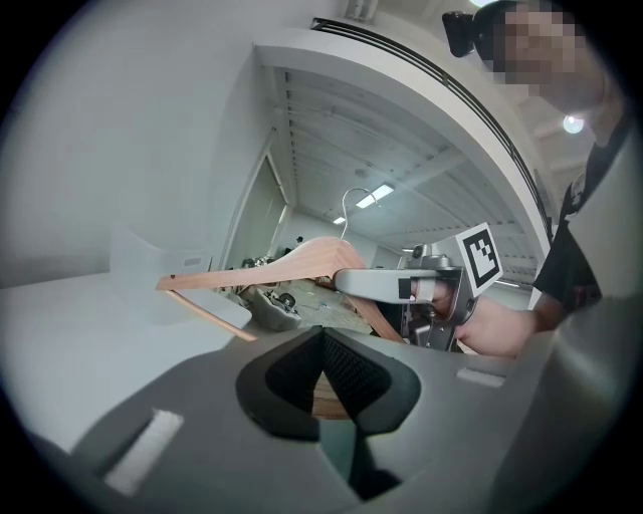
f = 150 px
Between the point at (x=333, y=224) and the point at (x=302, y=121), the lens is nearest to the point at (x=302, y=121).
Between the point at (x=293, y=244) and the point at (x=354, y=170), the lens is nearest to the point at (x=354, y=170).
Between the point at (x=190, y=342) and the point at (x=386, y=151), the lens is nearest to the point at (x=190, y=342).
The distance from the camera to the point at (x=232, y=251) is 2.35 m.
